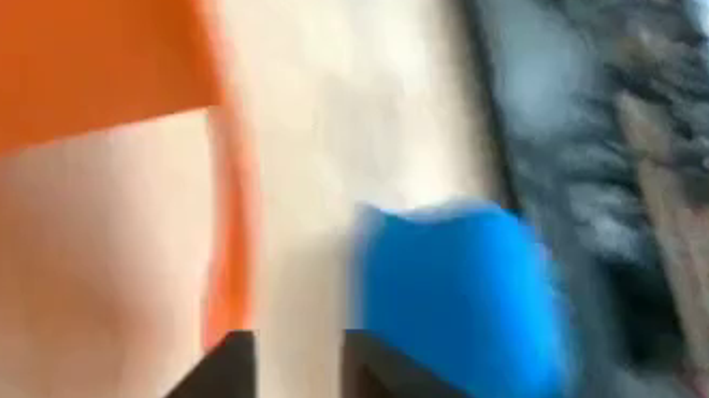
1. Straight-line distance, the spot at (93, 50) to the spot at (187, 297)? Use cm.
approximately 7.4 cm
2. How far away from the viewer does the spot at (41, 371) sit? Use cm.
approximately 11.7 cm
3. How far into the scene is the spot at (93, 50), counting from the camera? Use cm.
approximately 10.1 cm
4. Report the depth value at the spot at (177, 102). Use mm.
approximately 107 mm
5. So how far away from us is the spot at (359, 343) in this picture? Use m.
approximately 0.101 m
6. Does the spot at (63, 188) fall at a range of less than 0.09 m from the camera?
nope
